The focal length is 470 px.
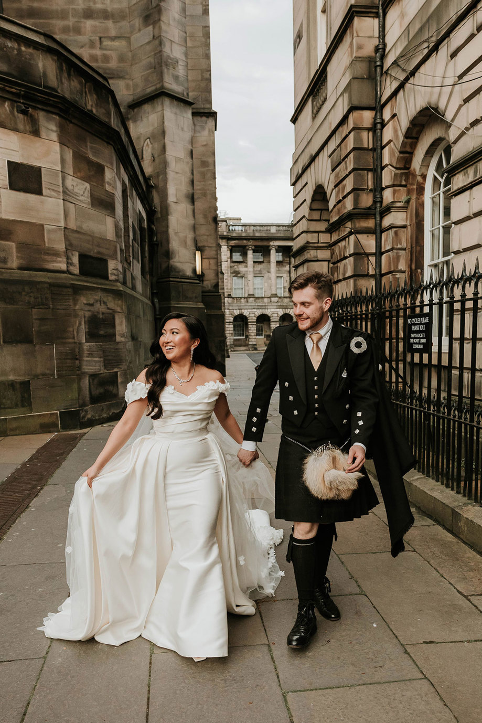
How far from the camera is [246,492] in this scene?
3.03 m

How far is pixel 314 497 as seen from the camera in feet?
8.19

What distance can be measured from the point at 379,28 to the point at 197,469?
10.1 m

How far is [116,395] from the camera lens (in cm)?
834

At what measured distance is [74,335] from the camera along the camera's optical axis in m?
7.54

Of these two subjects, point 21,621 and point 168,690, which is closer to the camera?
point 168,690

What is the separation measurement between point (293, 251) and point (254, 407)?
13.1 metres

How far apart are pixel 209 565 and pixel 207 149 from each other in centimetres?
1810

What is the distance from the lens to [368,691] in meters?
2.09

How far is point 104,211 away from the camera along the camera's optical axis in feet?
27.0

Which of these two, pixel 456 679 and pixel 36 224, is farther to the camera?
pixel 36 224

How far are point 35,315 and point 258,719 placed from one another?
6466mm

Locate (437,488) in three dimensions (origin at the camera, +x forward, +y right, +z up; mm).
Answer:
(4184, 1734, -1120)

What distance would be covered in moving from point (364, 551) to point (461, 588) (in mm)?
728

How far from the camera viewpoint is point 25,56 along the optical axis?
22.5 ft

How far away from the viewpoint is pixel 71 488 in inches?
192

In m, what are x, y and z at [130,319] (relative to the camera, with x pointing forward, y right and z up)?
(9.21, -2.15, 0.81)

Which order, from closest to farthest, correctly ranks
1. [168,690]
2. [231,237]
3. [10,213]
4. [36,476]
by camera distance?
[168,690]
[36,476]
[10,213]
[231,237]

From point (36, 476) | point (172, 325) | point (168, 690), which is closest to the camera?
point (168, 690)

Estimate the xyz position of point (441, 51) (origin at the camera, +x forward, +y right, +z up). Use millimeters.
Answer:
(7102, 3006, 4647)

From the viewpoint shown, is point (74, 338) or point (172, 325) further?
point (74, 338)

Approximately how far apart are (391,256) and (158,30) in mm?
9078

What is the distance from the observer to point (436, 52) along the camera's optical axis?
7.26 metres
